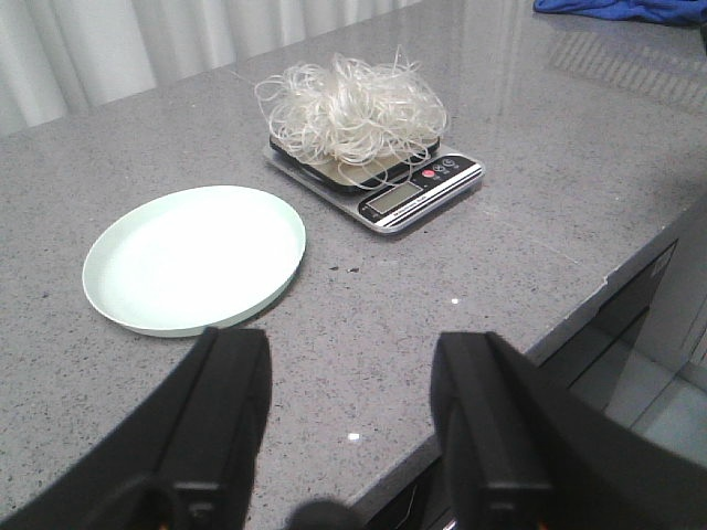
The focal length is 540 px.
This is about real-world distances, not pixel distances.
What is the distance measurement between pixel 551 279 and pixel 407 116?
0.202 metres

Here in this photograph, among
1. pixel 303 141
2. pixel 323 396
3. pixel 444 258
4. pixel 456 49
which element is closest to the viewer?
pixel 323 396

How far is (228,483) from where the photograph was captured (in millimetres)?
75

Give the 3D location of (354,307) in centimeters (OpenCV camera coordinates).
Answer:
(0.0, 5.3, 42.5)

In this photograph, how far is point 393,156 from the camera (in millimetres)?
536

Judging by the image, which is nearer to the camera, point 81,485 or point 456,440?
point 81,485

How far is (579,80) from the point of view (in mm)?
730

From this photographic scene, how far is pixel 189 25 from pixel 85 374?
57.6cm

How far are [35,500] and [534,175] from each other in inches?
21.66

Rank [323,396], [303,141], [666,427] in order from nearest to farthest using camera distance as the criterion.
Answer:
[323,396] < [303,141] < [666,427]

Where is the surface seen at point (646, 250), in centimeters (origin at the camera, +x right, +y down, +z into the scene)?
(25.5, 0.8, 47.5)

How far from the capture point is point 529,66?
770mm

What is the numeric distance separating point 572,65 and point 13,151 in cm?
73.5

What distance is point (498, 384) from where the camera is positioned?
0.096 meters

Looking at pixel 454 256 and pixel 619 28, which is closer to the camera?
pixel 454 256

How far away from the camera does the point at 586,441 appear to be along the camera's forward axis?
0.243ft

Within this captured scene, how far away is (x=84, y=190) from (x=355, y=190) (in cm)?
29.5

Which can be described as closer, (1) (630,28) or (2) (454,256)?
(2) (454,256)

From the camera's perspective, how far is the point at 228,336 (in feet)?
0.350

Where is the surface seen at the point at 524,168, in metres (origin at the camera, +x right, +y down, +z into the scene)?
(0.178, -0.075, 0.569)

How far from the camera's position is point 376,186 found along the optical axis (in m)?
0.510

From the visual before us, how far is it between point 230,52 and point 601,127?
0.540m

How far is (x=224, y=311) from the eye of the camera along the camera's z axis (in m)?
0.423
